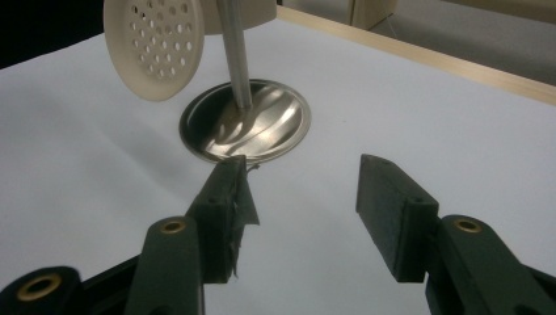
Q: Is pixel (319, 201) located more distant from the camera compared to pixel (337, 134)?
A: no
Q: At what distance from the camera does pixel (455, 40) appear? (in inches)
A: Approximately 70 in.
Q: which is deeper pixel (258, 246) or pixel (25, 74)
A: Pixel (25, 74) is farther.
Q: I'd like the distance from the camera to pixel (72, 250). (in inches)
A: 9 in or so.
